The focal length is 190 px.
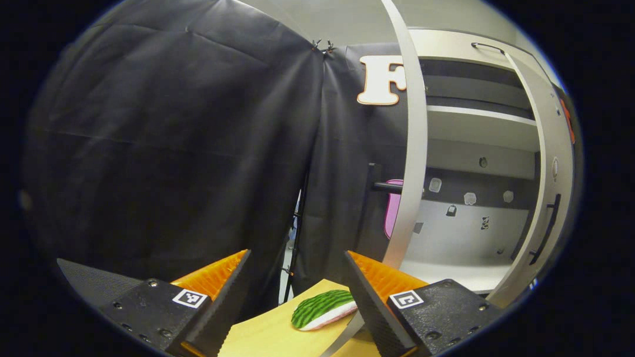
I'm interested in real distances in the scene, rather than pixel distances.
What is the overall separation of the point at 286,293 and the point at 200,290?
95.5 centimetres

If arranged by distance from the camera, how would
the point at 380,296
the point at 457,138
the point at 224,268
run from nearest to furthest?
1. the point at 380,296
2. the point at 224,268
3. the point at 457,138

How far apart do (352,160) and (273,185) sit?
0.332 meters

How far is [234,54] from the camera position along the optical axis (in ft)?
1.291

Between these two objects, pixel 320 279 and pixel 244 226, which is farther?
pixel 320 279

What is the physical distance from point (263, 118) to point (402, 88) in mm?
554

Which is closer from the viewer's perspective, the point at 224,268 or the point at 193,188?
the point at 224,268

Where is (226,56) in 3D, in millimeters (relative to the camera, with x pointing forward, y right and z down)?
(375, -248, -389)

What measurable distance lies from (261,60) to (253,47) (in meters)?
0.064

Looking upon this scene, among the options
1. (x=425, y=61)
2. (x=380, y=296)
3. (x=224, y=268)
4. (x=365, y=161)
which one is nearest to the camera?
(x=380, y=296)

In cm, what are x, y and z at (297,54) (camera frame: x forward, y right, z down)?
(63.0, -7.2, -59.2)

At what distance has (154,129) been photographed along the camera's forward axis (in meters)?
0.282

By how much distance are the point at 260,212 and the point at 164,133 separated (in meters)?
0.391

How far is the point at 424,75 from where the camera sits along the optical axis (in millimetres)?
388

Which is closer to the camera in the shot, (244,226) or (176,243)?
(176,243)

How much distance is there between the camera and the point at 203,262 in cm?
41.4

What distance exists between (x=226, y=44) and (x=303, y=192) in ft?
2.211

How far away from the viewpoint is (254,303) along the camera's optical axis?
0.659m

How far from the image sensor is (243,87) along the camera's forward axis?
0.452 meters

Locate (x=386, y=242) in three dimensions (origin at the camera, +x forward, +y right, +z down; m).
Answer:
(0.653, 0.269, 0.278)

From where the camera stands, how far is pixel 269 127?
1.810ft

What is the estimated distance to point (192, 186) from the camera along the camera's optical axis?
15.04 inches

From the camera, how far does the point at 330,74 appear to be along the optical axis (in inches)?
32.22
